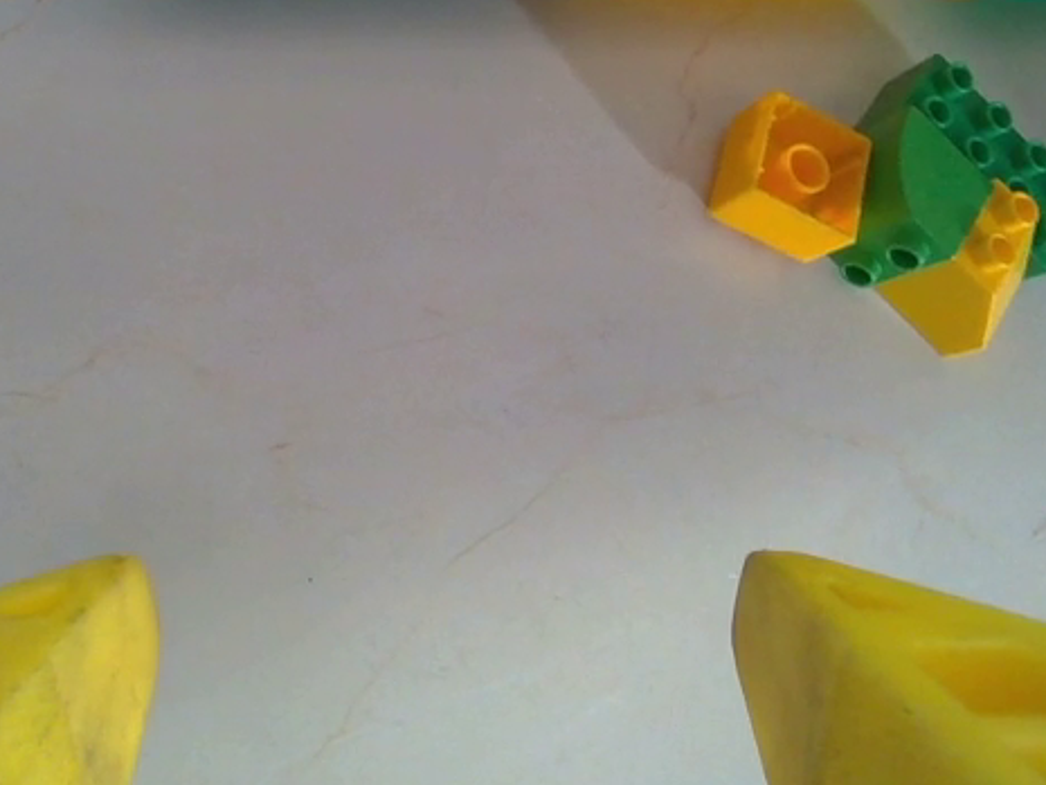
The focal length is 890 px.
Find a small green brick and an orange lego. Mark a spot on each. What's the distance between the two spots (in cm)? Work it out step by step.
Small green brick: pixel (927, 194), depth ≈ 22.1 cm
Orange lego: pixel (792, 169), depth ≈ 23.1 cm
Offset in the image plane ≈ 3.1 cm
Depth offset = 23.1 - 22.1 = 1.0 cm
Distance = sqrt(offset in the image plane^2 + depth offset^2) = sqrt(3.1^2 + 1.0^2) = 3.3 cm
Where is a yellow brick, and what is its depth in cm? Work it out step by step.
Pixel: (957, 300)
Edge pixels: (918, 329), (1035, 223)
Apparent size = sqrt((1035 - 918)^2 + (329 - 223)^2) = 158 px
Actual size ≈ 4.0 cm
Depth = focal length * actual size / apparent size = 890 * 4.0 / 158 = 22.5 cm
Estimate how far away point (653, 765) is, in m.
0.193
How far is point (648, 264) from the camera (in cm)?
22.7
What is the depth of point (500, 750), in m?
0.184
